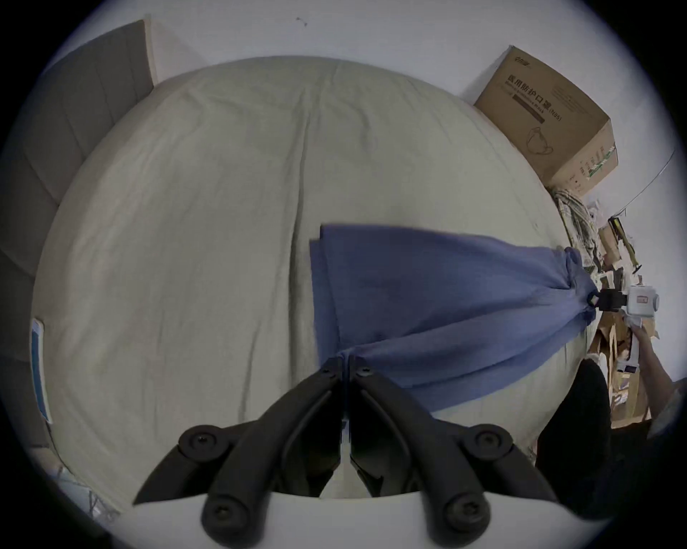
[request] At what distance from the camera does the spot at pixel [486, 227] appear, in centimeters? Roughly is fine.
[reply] 24cm
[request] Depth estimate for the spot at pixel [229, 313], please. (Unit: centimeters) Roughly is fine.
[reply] 13cm
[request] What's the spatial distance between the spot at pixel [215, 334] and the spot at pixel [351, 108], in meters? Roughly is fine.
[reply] 0.39m
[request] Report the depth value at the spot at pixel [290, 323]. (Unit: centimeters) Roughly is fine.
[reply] 14cm
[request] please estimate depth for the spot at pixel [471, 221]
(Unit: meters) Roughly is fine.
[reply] 0.23m
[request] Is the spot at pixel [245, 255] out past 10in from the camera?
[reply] no
